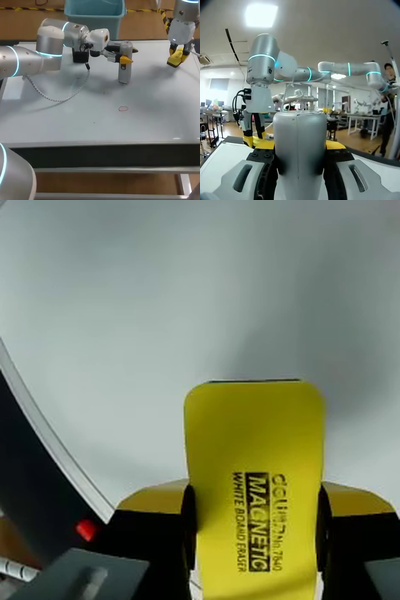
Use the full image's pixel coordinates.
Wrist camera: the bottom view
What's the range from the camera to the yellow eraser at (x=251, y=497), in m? Approx. 0.095 meters.
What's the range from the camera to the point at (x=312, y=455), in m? Approx. 0.091 meters.
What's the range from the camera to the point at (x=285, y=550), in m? Approx. 0.093 meters.
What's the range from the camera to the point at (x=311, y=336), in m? Approx. 0.168 meters.
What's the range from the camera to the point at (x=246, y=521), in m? Approx. 0.095 meters.
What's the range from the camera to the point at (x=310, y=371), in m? Approx. 0.170 meters.
